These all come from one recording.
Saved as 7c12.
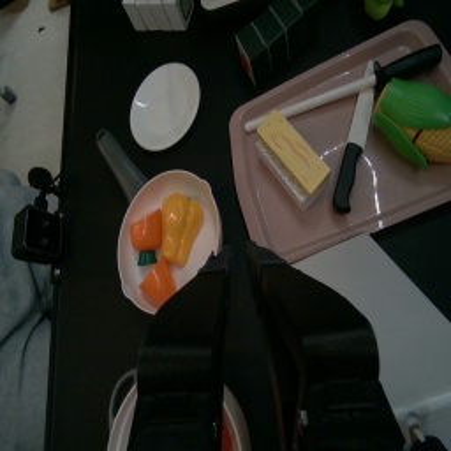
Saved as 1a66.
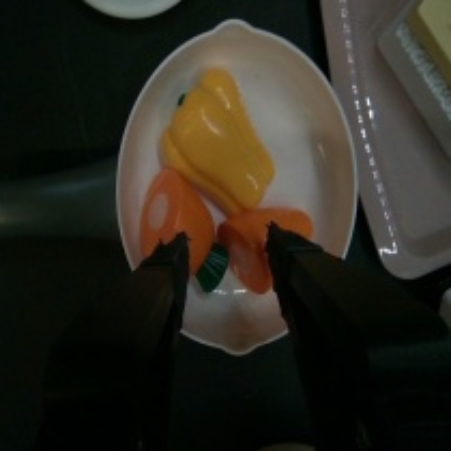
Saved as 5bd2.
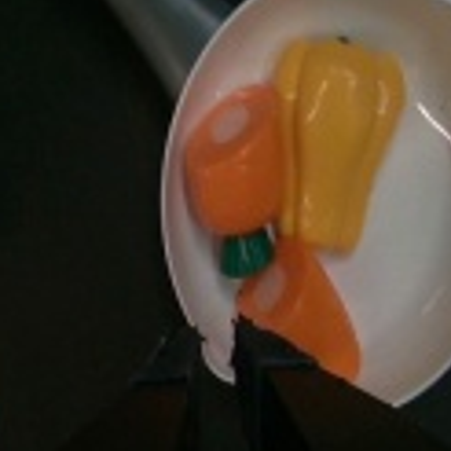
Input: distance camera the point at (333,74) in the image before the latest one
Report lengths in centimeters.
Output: 17.8 centimetres
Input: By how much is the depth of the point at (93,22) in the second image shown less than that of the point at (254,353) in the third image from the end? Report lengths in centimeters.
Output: 8.1 centimetres
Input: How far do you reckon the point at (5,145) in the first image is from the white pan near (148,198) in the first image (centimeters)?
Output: 115.1 centimetres
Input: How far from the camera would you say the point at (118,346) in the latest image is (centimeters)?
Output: 24.7 centimetres
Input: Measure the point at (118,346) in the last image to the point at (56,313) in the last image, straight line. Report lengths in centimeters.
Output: 3.1 centimetres
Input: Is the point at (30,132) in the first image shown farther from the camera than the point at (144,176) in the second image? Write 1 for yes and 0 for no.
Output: 1
